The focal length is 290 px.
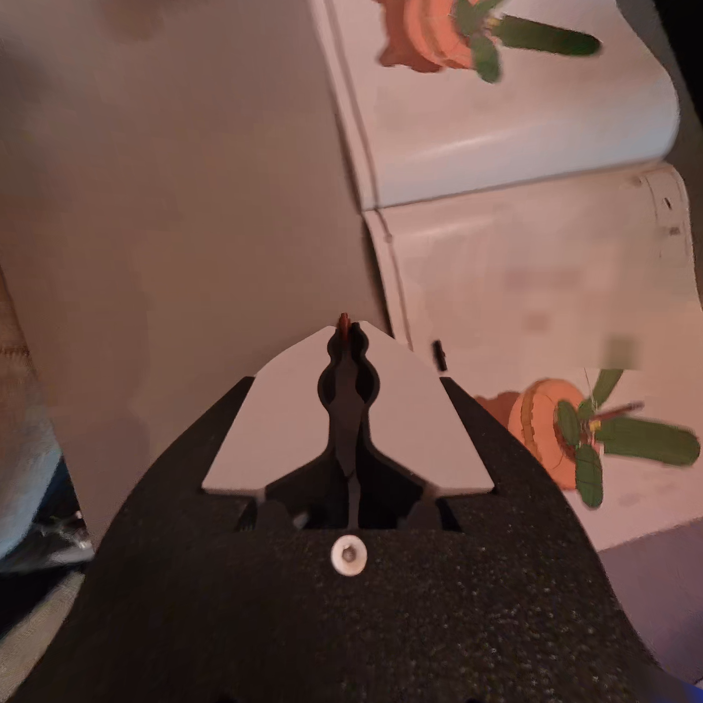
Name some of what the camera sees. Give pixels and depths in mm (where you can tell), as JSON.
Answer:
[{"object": "tabletop", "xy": [171, 171], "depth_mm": 144}, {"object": "instruction booklet", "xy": [532, 259]}]

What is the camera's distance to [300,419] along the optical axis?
79mm

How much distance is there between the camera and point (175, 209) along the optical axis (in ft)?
0.470

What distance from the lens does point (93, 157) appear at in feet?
0.463

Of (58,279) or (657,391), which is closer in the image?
(58,279)

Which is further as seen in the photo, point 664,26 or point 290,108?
point 664,26

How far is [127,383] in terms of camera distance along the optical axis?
0.136m

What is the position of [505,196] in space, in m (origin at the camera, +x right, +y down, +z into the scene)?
(0.084, -0.084, 0.160)

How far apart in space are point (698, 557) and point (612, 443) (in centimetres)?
7.7

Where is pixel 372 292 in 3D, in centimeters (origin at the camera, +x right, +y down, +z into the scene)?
(1.1, -3.0, 15.0)

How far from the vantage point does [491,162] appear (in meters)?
0.159

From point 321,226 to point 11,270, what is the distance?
143 millimetres

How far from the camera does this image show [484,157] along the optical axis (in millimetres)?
159

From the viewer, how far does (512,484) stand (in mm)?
64

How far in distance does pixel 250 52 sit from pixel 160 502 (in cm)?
20.7

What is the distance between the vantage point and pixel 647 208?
16.7cm

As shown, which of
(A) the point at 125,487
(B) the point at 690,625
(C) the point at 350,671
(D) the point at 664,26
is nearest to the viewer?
(C) the point at 350,671

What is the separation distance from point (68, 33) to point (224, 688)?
0.255 metres
